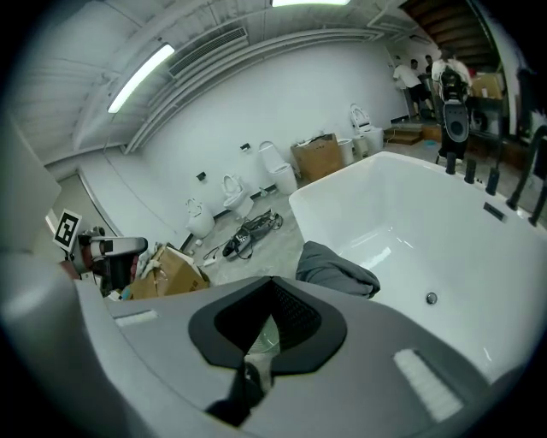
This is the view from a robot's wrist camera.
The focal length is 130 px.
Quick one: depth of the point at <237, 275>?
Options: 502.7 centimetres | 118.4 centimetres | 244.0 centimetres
118.4 centimetres
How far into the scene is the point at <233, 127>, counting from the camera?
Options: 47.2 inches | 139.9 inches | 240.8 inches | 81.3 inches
81.3 inches
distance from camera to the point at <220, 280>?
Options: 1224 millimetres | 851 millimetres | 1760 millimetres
1224 millimetres
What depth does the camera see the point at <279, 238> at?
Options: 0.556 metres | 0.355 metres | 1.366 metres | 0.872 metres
1.366 metres
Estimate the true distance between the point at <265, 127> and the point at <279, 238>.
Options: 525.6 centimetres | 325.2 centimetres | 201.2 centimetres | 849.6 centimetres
201.2 centimetres
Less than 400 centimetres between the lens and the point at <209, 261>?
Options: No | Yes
Yes
